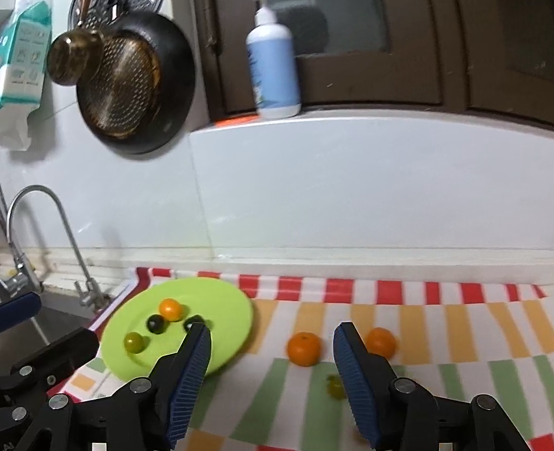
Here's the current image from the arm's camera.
[request] How far does the spot at pixel (493, 271) lie from the point of view of this shot? No need to be exact.
[reply] 0.36 meters.
[request] What's the depth to the spot at pixel (367, 209)? No need to be exact.
[reply] 0.39 meters.
[request] Tell me how far into the scene the spot at pixel (478, 226) sits, measured from the camera. No need to be exact.
[reply] 0.36 meters.
[request] Camera-to-spot at pixel (303, 30) range? No need to be exact.
[reply] 0.37 meters.
